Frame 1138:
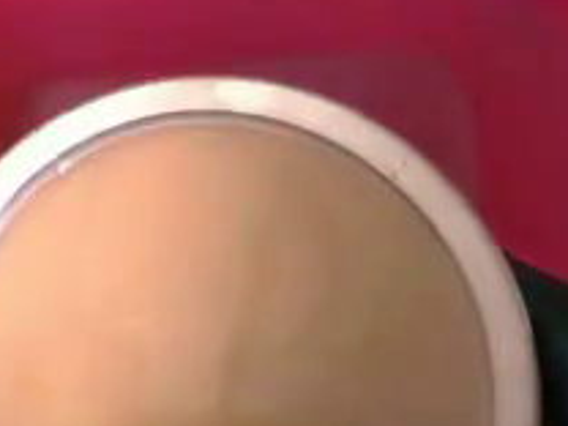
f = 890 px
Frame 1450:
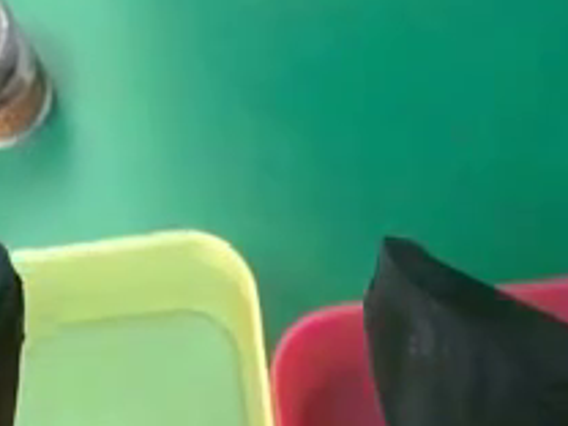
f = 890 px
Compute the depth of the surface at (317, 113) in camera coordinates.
That's 302 mm.
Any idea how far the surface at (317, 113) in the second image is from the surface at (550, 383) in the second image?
~231 mm
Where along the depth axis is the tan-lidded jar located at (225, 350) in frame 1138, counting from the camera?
The camera is 78 mm from the tan-lidded jar located at (225, 350) in frame 1138.
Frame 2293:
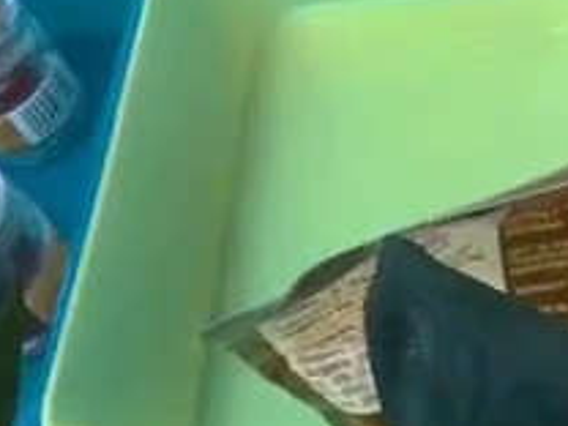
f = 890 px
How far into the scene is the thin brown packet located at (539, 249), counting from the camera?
Roughly 165 mm.
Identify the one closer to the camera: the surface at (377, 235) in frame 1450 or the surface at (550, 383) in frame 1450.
The surface at (550, 383) in frame 1450 sits closer.
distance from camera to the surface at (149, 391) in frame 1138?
Looks like 77 mm.
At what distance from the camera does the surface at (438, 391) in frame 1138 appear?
Its depth is about 79 mm.
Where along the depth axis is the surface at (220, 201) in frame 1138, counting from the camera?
About 79 mm from the camera.
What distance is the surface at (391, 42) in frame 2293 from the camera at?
Close to 317 mm.
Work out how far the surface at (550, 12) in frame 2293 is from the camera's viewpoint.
Maybe 307 mm.
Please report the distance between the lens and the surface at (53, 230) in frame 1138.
Depth: 77 mm.
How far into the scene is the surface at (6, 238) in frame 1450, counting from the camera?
The surface at (6, 238) in frame 1450 sits about 282 mm away.
